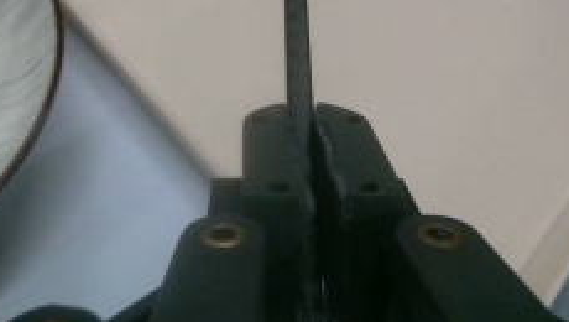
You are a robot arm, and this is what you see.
Point to a beige tray, then give the depth in centimeters. -> (419, 6), 27 cm
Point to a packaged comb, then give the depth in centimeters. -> not in the image
Determine whether pixel (332, 167) is positioned farther from the camera than pixel (446, 40). Answer yes or no. -> no
